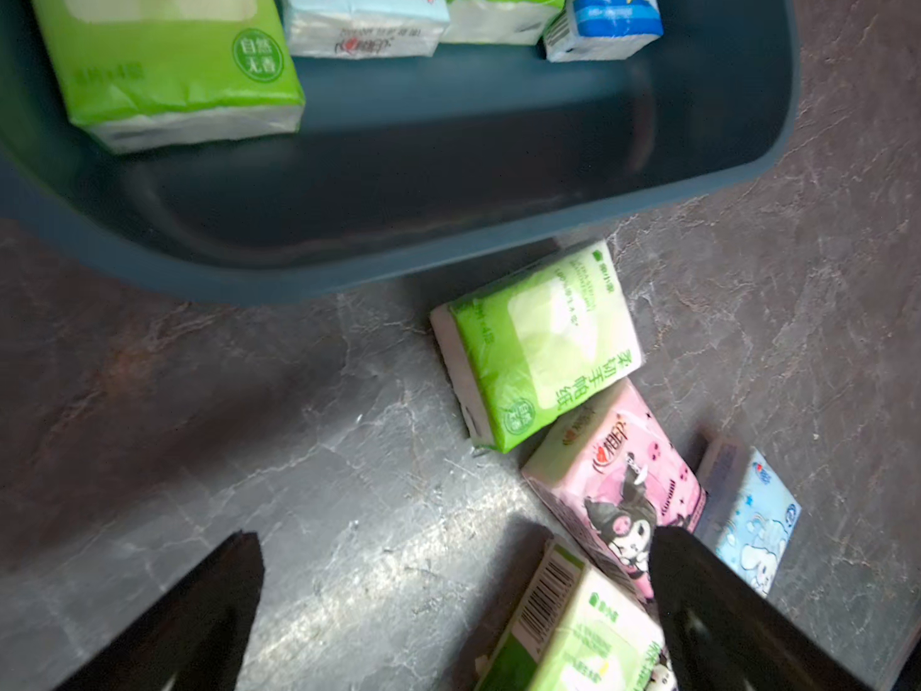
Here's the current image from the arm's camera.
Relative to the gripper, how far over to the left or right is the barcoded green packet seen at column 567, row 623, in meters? 0.039 m right
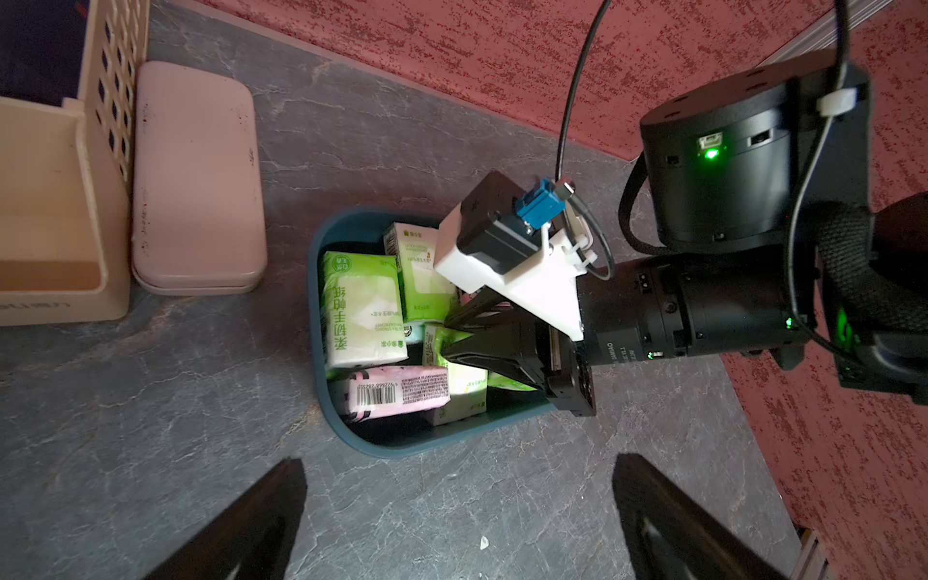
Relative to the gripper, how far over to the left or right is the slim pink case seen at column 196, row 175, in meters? 0.179 m left
